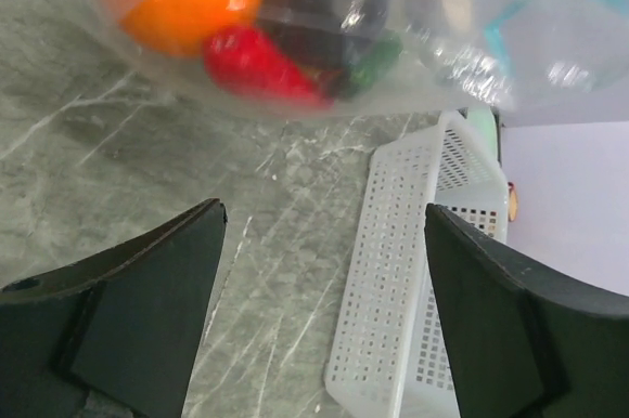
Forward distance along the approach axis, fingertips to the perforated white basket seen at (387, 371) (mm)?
11 mm
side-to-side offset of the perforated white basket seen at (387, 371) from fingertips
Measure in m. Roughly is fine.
0.05 m to the right
